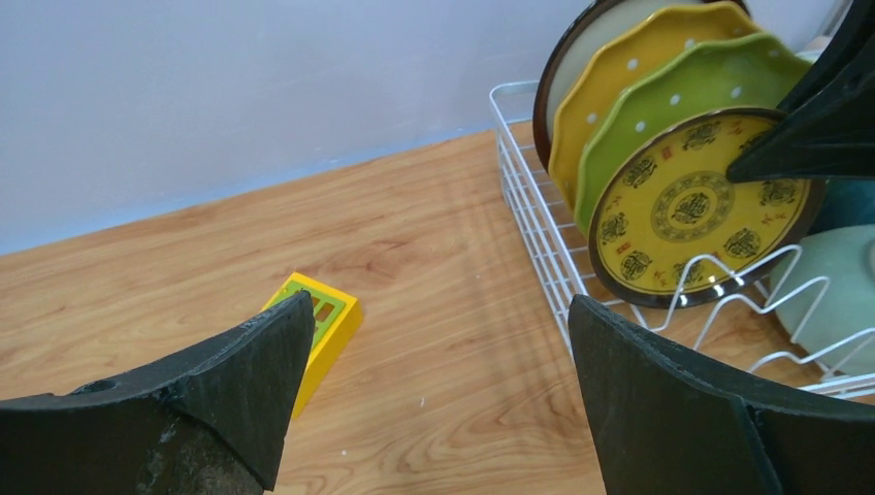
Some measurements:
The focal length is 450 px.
Would translating the gripper in the image's +x direction increase its horizontal distance from the small black yellow-patterned plate near (676, 213)?
Answer:
no
On the screen, to get to the small black yellow-patterned plate near (676, 213), which vertical direction does the yellow toy block near (338, 315) need to take?
Answer:
up
Looking at the picture, would you say the yellow toy block near (338, 315) is left or right of the small black yellow-patterned plate near (676, 213)?
Answer:
left
Picture the gripper moving 7 centimetres forward the way it points: would its fingertips end up past the small black yellow-patterned plate near (676, 213)?
Answer:
no
Moving forward 4.9 centimetres, would the gripper's fingertips go farther than the yellow toy block near (338, 315)?
Answer:
no
